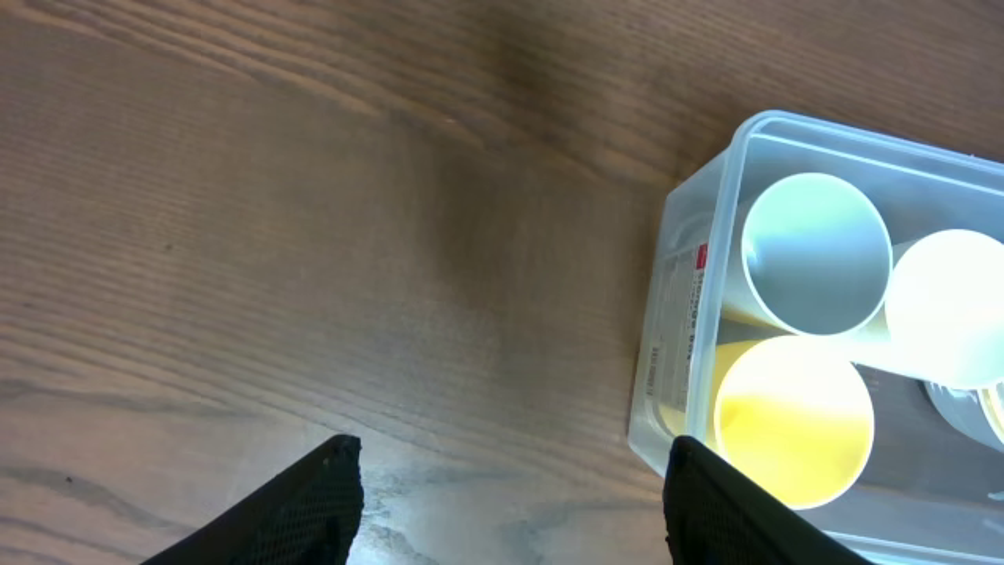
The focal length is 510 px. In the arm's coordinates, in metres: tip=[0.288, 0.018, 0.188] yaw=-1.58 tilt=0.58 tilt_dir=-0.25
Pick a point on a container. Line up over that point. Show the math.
Container: at (918, 515)
Spot straight below the gripper: (449, 380)
Offset right in the image ≈ 0.300 m
Offset up in the image ≈ -0.088 m
Image right, in the arm's axes = (cos(yaw), sin(yaw)) = (cos(-1.58), sin(-1.58)) = (-0.009, -1.000)
Image up, in the arm's axes = (-sin(yaw), cos(yaw)) = (1.000, -0.009)
Move = offset right × image right + offset up × image up = 0.300 × (-0.009, -1.000) + (-0.088) × (1.000, -0.009) = (-0.091, -0.299) m
Goal = tip + move = (0.288, 0.018) + (-0.091, -0.299) = (0.197, -0.281) m
Distance to move = √((-0.091)² + (-0.299)²) = 0.313 m
Lined up already (within 0.02 m)? 0.313 ≥ 0.02, so no
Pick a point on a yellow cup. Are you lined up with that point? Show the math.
Yellow cup: at (793, 421)
Spot straight below the gripper: (449, 380)
Offset right in the image ≈ 0.160 m
Offset up in the image ≈ -0.016 m
Image right, in the arm's axes = (cos(yaw), sin(yaw)) = (cos(-1.58), sin(-1.58)) = (-0.009, -1.000)
Image up, in the arm's axes = (-sin(yaw), cos(yaw)) = (1.000, -0.009)
Move = offset right × image right + offset up × image up = 0.160 × (-0.009, -1.000) + (-0.016) × (1.000, -0.009) = (-0.017, -0.160) m
Goal = tip + move = (0.288, 0.018) + (-0.017, -0.160) = (0.271, -0.142) m
Distance to move = √((-0.017)² + (-0.160)²) = 0.161 m
Lined up (within 0.02 m)? 0.161 ≥ 0.02, so no
